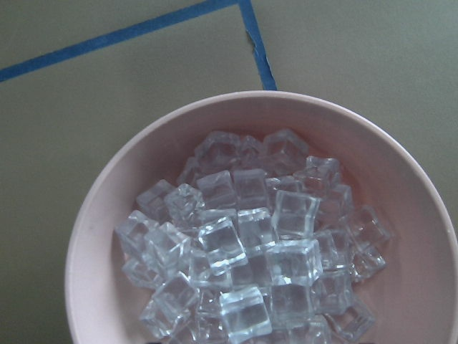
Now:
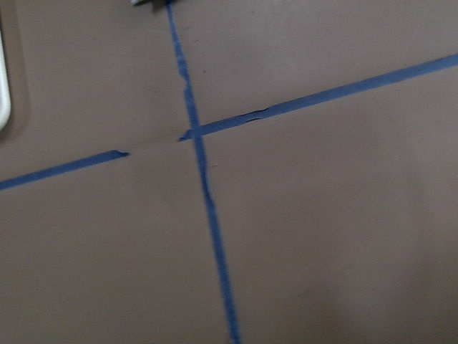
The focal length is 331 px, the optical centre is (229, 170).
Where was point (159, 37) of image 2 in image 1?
out of view
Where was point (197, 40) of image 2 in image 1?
out of view
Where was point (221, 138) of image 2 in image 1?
out of view
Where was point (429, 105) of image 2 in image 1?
[30, 104]
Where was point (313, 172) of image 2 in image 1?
out of view
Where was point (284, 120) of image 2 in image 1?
out of view
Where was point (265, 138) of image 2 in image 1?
out of view
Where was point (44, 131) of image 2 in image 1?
out of view
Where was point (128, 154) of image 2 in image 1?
out of view
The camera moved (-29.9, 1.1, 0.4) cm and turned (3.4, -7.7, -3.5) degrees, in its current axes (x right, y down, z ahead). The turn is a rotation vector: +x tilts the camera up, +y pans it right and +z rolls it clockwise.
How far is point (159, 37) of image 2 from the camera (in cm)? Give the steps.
Match in image 1: out of view, so can't triangulate
Depth by eye ≈ 34.2 cm
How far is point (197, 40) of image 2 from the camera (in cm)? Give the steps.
Match in image 1: out of view, so can't triangulate
Depth by eye ≈ 33.4 cm
